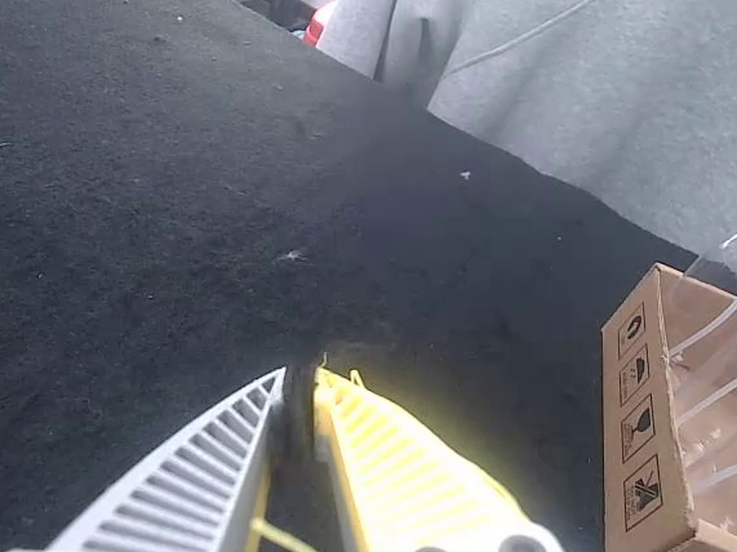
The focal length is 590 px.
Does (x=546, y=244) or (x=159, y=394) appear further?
(x=546, y=244)

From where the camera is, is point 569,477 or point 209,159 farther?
point 209,159

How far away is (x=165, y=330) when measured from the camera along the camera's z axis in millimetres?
229

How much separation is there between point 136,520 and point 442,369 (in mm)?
189

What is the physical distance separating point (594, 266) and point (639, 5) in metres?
0.33

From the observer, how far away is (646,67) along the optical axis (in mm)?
570

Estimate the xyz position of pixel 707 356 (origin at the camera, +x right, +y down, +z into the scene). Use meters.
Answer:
(0.175, 0.042, 0.309)

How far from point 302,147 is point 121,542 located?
28.4cm

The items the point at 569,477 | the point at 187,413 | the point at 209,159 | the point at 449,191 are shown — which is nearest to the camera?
the point at 187,413

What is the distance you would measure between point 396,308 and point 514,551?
0.20 m

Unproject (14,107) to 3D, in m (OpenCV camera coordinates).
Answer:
(-0.177, -0.084, 0.289)

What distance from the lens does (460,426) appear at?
0.24m

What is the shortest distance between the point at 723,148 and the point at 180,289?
56.2 centimetres

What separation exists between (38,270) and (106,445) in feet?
0.27

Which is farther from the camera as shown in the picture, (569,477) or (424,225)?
(424,225)

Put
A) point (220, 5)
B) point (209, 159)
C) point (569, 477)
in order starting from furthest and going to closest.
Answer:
point (220, 5), point (209, 159), point (569, 477)

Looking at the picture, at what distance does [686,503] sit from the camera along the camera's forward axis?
19.5 centimetres

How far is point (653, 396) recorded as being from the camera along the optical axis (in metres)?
0.24

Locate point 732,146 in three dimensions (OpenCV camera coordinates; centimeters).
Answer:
(35.4, -12.6, 58.3)

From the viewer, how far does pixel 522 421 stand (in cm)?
25.6

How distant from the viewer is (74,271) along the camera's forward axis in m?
0.23

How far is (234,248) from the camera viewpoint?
0.27 meters

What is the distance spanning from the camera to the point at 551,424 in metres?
0.26
